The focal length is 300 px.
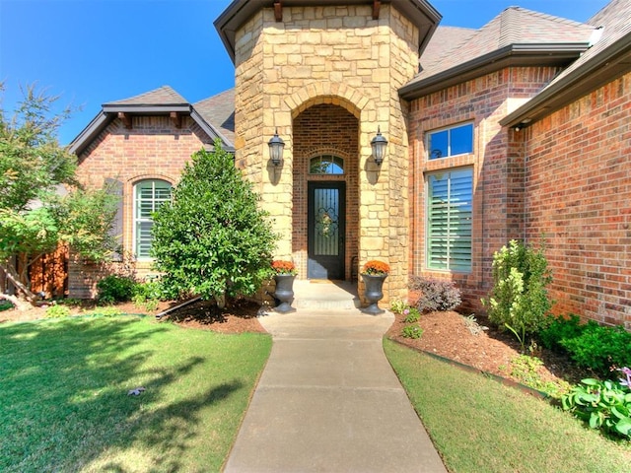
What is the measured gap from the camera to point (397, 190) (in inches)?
242

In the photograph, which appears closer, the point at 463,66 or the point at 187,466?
the point at 187,466

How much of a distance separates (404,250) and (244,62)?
5.45 m

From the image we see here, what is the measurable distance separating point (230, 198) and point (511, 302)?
4669 mm

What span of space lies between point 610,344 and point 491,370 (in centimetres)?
117

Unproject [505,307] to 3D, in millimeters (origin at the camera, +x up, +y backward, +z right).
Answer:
(-983, -4059, 2611)

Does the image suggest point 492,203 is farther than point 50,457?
Yes

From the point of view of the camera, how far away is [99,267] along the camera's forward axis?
7.54 m

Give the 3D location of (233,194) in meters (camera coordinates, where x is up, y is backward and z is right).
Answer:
(0.76, -5.37, -1.50)

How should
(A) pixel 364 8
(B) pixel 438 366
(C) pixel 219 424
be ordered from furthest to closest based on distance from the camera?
1. (A) pixel 364 8
2. (B) pixel 438 366
3. (C) pixel 219 424

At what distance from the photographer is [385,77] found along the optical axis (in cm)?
592

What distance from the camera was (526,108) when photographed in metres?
4.61

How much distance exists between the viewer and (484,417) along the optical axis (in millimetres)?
2539

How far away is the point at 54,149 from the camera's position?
6301 millimetres

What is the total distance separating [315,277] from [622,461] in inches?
259

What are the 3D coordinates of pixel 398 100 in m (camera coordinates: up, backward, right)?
(2.88, -6.22, 1.76)

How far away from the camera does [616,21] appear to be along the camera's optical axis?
5027 millimetres

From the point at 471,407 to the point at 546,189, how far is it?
384 cm

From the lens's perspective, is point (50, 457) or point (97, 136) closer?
point (50, 457)

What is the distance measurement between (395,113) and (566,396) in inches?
210

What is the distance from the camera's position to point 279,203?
19.9 feet

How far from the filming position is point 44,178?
20.1 ft

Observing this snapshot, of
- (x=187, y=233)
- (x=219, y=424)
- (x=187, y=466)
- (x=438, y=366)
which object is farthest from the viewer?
(x=187, y=233)
